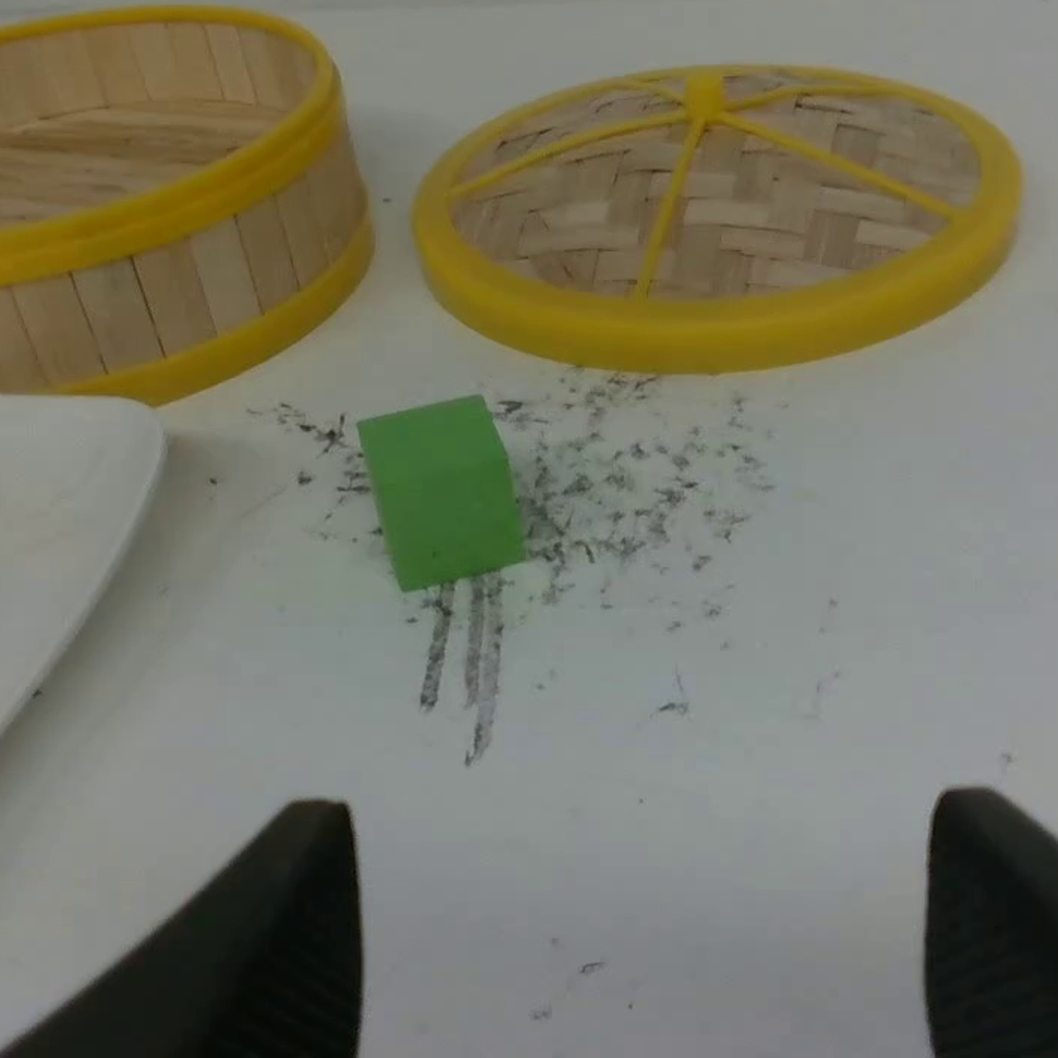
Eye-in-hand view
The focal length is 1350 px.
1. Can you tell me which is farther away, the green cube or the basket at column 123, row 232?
the basket
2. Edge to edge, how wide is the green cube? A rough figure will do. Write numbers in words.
three centimetres
